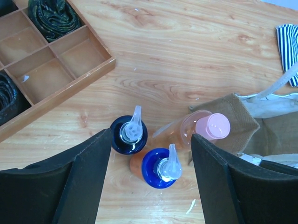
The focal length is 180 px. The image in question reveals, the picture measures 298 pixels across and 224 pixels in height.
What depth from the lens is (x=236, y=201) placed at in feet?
0.228

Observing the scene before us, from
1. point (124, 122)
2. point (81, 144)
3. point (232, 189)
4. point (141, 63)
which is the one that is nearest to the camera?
point (232, 189)

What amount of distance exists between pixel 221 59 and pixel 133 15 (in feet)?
0.842

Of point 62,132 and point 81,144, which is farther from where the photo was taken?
point 62,132

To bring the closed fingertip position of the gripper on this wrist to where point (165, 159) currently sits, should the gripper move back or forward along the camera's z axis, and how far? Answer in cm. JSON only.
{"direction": "forward", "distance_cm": 8.1}

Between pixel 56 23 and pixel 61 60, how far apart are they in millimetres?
65

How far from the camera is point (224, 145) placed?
0.285 m

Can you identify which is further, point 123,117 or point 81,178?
point 123,117

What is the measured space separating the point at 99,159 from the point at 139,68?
333 millimetres

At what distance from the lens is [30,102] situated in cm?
30.7

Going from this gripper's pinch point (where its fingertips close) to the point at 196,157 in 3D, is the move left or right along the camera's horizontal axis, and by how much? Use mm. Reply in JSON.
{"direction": "right", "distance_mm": 33}

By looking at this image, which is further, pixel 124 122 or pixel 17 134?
pixel 17 134

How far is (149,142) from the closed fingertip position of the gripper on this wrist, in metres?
0.242

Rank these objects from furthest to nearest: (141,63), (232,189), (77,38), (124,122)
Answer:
(141,63) > (77,38) > (124,122) > (232,189)

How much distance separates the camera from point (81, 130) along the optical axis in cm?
36.4

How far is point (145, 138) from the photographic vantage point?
0.255 metres

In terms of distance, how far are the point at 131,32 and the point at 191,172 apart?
0.354 metres

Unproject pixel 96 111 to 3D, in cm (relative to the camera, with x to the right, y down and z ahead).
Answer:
(-11.5, -0.5, 37.8)

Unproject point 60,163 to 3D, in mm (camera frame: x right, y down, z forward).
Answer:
(-40, 22, 79)

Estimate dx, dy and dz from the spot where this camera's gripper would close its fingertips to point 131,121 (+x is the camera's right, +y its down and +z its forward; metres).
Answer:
(-0.023, -0.009, 0.061)

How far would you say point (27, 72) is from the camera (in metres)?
0.356

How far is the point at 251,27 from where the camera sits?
21.32 inches

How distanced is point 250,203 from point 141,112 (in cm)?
34.7

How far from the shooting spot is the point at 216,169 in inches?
3.57

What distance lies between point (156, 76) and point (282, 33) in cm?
43.9

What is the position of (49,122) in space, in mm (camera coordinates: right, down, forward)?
(-199, 16, 352)

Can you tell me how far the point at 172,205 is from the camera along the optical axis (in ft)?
1.234
